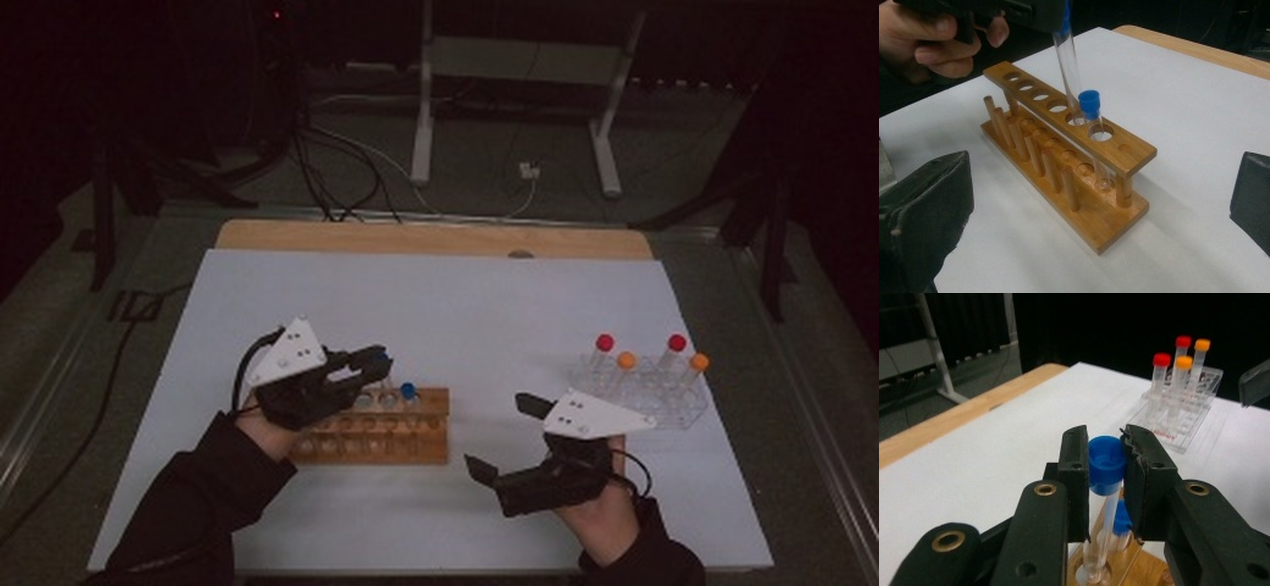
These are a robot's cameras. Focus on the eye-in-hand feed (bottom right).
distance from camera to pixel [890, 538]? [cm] 27.6 cm
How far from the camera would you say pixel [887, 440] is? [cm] 44.2 cm
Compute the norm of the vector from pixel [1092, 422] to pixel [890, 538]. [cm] 30.8 cm
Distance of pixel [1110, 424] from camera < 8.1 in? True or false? false
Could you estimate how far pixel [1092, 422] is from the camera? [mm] 448 mm
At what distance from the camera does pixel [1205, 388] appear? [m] 0.399 m
